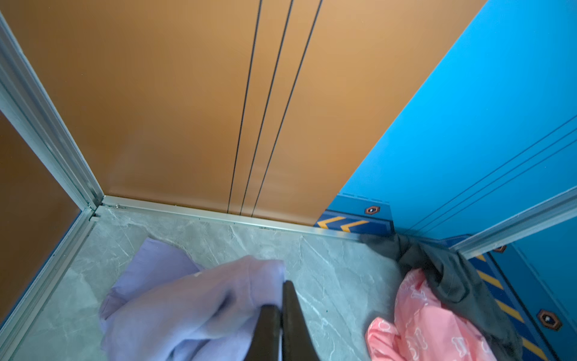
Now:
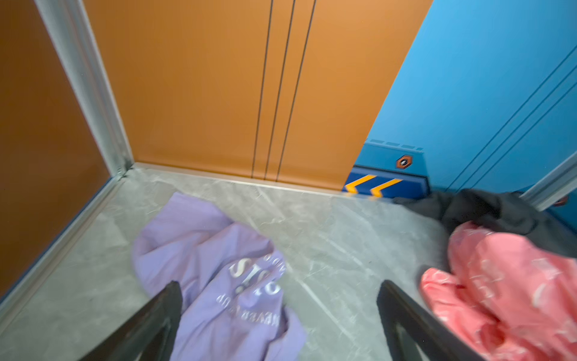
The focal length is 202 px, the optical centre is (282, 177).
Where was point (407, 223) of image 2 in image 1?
[367, 264]
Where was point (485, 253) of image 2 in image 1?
[419, 322]
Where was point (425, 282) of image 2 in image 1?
[370, 330]
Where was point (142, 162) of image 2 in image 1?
[113, 196]
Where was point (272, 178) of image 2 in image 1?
[248, 213]
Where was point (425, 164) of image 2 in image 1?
[391, 212]
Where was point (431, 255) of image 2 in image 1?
[382, 299]
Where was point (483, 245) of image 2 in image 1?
[419, 314]
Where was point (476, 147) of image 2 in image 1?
[437, 204]
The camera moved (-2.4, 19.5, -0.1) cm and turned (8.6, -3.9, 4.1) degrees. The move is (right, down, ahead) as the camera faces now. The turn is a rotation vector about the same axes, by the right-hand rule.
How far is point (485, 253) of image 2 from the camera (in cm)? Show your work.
Match in image 1: (419, 322)
Lens distortion: small, but non-square pixels can throw off triangulation
Estimated depth ≈ 35.9 cm
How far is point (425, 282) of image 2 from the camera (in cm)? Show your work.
Match in image 1: (370, 330)
Lens distortion: small, but non-square pixels can throw off triangulation
Estimated depth ≈ 41.1 cm
